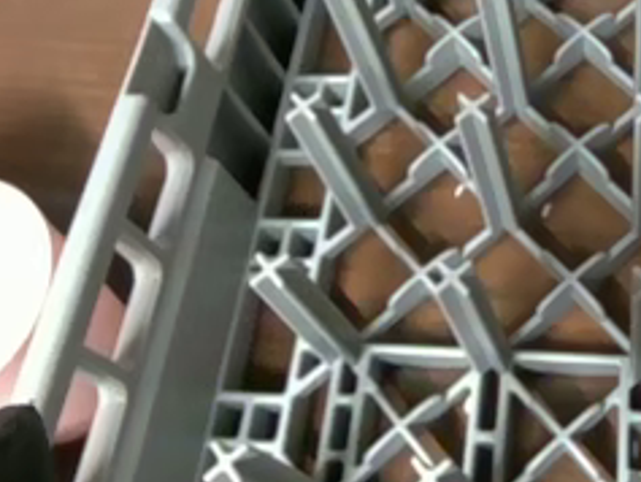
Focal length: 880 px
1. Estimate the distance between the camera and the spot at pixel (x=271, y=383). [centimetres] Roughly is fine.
33 cm
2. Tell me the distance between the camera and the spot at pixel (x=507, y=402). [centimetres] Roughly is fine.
29 cm
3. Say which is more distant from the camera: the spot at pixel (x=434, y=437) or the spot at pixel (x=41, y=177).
the spot at pixel (x=41, y=177)
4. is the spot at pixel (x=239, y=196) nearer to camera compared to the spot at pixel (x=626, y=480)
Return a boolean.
false
